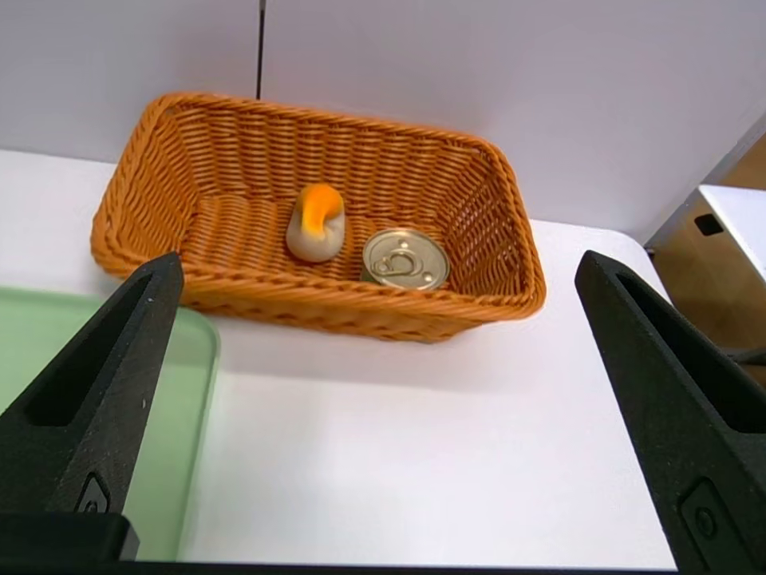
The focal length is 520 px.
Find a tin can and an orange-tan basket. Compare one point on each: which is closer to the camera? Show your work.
Tin can: pixel (404, 256), depth ≈ 40.2 cm
Orange-tan basket: pixel (223, 154), depth ≈ 44.5 cm
Comparison: 40.2 < 44.5
Closer to the camera: tin can
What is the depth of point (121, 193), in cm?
33.9
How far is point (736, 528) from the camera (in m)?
0.07
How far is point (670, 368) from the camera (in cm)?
9.0
